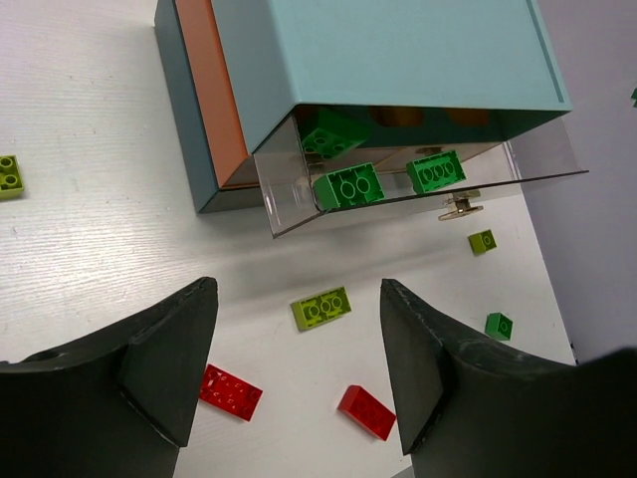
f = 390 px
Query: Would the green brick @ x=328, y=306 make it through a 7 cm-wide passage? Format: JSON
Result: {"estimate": true}
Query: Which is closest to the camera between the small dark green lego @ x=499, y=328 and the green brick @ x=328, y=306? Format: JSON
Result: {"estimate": "green brick"}
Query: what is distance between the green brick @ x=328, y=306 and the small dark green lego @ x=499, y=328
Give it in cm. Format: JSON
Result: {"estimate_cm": 29.8}
